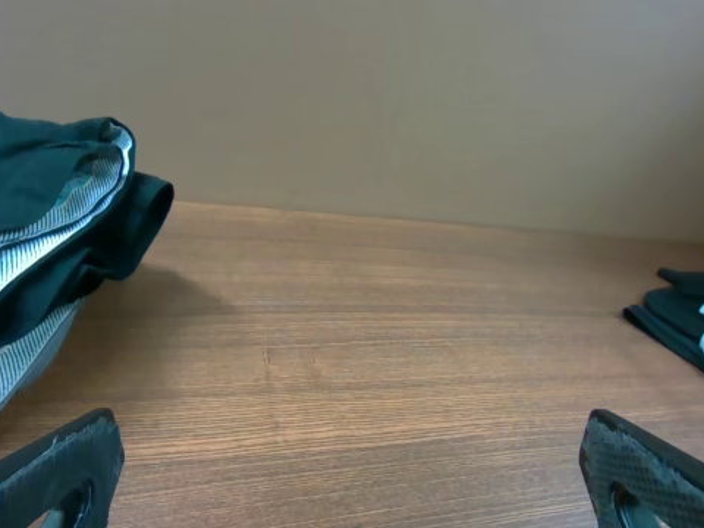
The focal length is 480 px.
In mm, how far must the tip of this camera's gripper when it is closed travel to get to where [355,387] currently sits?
276

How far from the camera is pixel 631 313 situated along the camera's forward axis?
0.553 metres

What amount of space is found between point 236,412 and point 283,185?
35.3cm

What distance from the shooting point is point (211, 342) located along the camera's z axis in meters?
0.375

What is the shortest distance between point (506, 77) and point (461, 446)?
475 mm

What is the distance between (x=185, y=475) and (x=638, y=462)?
0.847ft

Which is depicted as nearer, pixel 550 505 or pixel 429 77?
pixel 550 505

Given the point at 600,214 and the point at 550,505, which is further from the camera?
the point at 600,214

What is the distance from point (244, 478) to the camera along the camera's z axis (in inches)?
10.94

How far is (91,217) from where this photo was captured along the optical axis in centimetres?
28.5

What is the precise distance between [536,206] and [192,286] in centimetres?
53.3

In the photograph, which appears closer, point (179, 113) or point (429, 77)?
point (179, 113)

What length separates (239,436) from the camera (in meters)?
0.304

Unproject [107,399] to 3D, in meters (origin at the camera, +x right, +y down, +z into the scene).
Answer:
(-0.158, 0.088, 0.307)

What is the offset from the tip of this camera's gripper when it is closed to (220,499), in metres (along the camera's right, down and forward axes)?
(-0.073, 0.097, 0.169)

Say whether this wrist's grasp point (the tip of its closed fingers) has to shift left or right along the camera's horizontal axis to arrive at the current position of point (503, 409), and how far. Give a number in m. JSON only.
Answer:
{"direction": "right", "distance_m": 0.120}

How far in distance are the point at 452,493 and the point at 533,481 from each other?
0.062 meters

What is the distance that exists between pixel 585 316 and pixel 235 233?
0.410 m

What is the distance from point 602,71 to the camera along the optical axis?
2.089 feet

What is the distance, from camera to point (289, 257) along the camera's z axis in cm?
51.7

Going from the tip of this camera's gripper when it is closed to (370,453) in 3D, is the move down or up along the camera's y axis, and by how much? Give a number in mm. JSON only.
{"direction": "down", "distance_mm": 91}

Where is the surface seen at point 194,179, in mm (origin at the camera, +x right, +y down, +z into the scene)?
(-191, -102, 578)

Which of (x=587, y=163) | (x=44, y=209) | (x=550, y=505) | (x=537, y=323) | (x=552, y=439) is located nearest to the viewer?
(x=44, y=209)

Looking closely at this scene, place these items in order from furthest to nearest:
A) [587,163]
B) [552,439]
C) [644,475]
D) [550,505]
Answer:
[587,163] > [552,439] > [550,505] > [644,475]

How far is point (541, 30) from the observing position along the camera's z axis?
0.586 meters

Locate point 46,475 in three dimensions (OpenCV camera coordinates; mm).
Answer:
(-47, 33, 73)

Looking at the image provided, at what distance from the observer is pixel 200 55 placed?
508 mm
